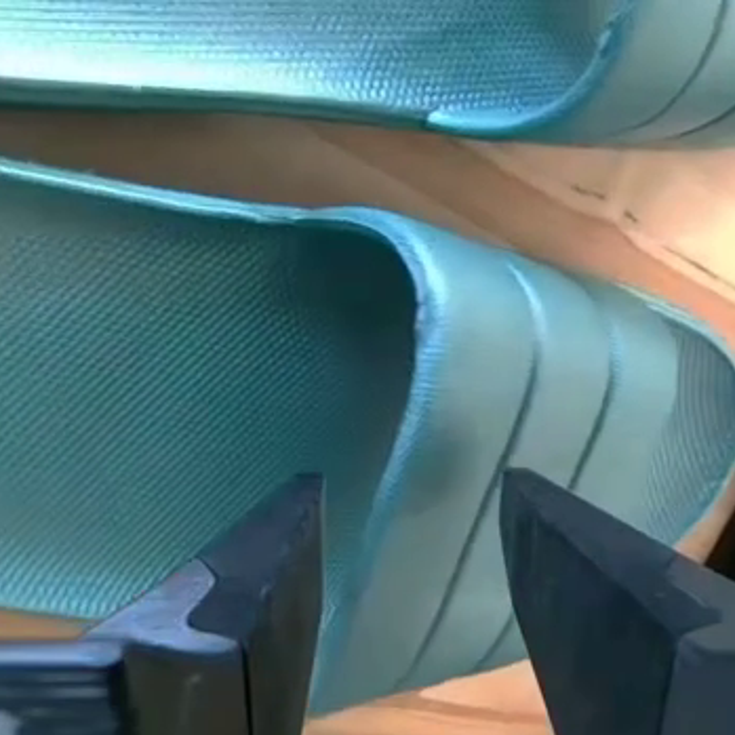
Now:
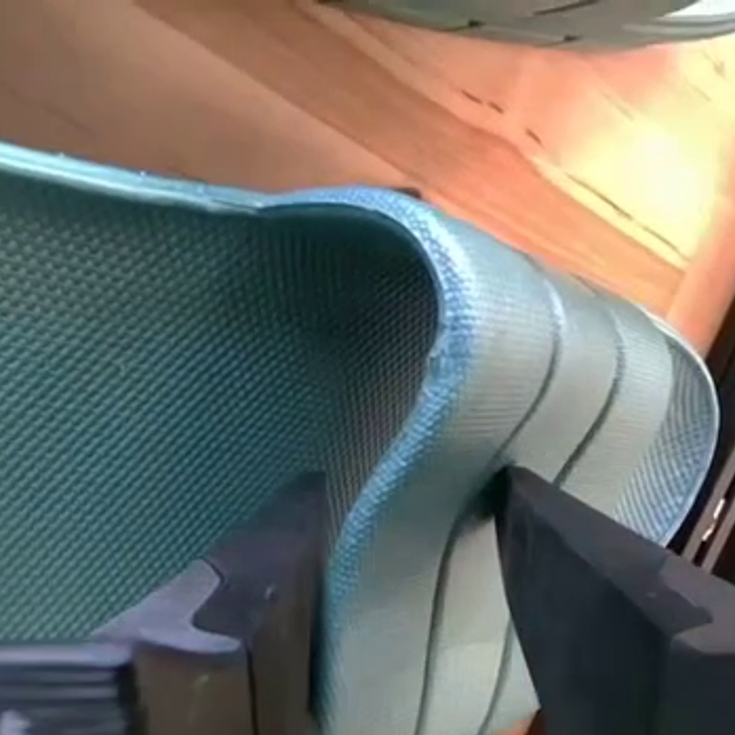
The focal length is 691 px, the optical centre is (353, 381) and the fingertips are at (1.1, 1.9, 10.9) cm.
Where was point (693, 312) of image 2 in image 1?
out of view
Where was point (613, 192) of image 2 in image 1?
[703, 258]
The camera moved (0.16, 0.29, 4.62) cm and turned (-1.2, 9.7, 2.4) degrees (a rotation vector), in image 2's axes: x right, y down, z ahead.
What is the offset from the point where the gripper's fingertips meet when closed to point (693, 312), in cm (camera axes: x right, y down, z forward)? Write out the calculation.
Same point in image 1: out of view, so can't triangulate
Estimated depth ≈ 20.5 cm
Right of the camera = (x − centre x) × depth ÷ focal length = (693 − 353) × 20.5 ÷ 691 = 10.1 cm
Down from the camera = (y − centre y) × depth ÷ focal length = (312 − 381) × 20.5 ÷ 691 = -2.0 cm
From the fingertips = (right, down, depth) − fingertips = (10.1, -2.0, 20.5) − (1.1, 1.9, 10.9) = (9.0, -3.9, 9.6) cm
Between the fingers? no
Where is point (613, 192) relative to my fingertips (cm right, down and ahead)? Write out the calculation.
Same point in image 1: (703, 258)
Lens distortion: small
Without the rotation = (703, 258) rotated by (1.2, -9.7, -2.4) degrees = (562, 240)
Shift in x = 562 − 613 = -51 px
Pixels from centre = 562 − 353 = 209 px
Depth = (focal length × move right − pixels from centre × move ahead) ÷ shift = (691 × 0.16 − 209 × 4.62) ÷ (-51) = (110.56 − 965.58) ÷ (-51) = -855.02 ÷ (-51) = 16.8 cm
Right of the camera = (x − centre x) × depth ÷ focal length = (613 − 353) × 16.8 ÷ 691 = 6.3 cm
Down from the camera = (y − centre y) × depth ÷ focal length = (192 − 381) × 16.8 ÷ 691 = -4.6 cm
From the fingertips = (right, down, depth) − fingertips = (6.3, -4.6, 16.8) − (1.1, 1.9, 10.9) = (5.2, -6.5, 5.9) cm
Between the fingers? no
